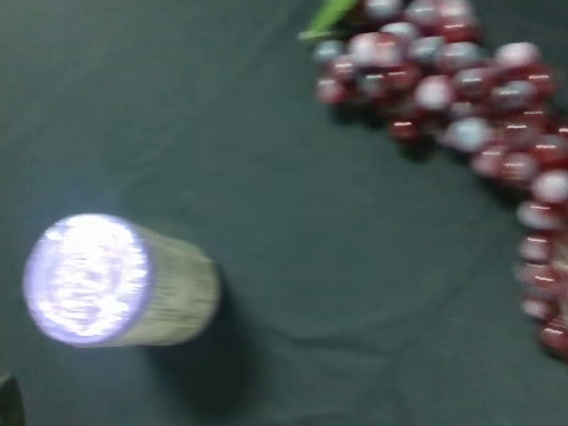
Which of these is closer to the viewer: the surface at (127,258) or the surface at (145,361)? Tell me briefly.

The surface at (127,258), it seems.

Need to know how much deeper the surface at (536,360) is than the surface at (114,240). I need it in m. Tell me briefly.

Depth difference is 0.063m.

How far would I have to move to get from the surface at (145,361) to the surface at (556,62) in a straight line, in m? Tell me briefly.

About 0.309m apart.

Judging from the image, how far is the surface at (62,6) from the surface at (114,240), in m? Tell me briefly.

That's roughly 0.240m.

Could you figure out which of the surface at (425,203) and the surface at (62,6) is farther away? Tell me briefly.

That would be the surface at (62,6).

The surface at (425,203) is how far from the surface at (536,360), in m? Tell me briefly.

Around 0.108m, point to point.

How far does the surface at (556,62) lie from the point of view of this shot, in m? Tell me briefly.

The surface at (556,62) sits about 0.430m away.

